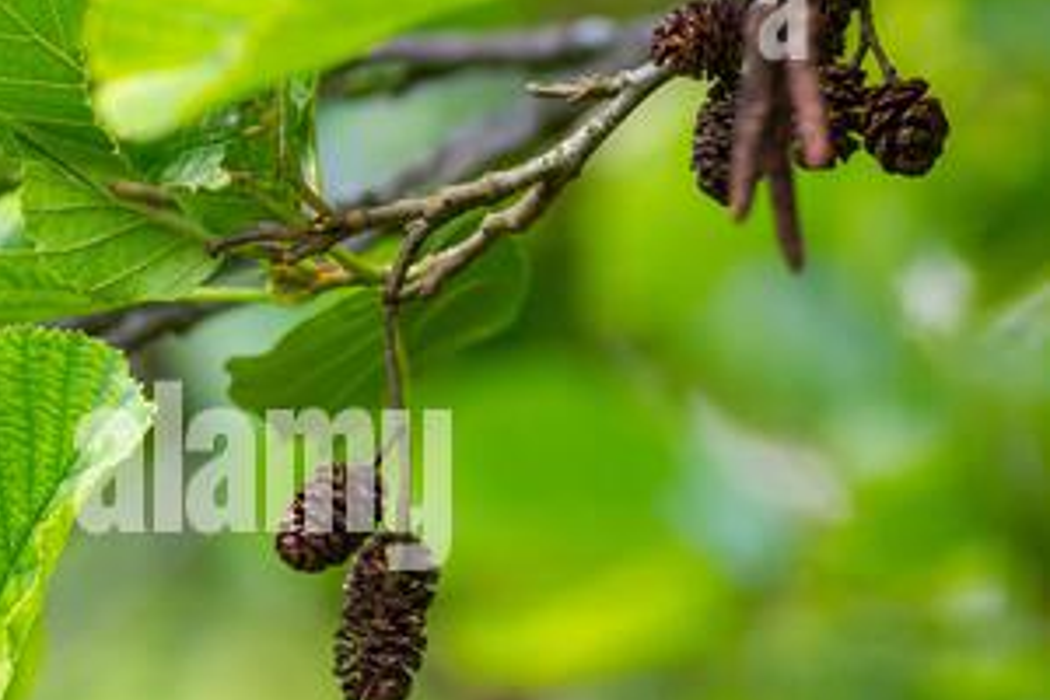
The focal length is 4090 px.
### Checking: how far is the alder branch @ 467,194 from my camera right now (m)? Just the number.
0.45

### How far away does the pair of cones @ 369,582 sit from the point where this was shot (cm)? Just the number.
45

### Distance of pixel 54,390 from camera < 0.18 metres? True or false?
false

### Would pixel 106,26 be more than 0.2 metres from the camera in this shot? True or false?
true

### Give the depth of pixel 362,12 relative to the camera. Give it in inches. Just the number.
15

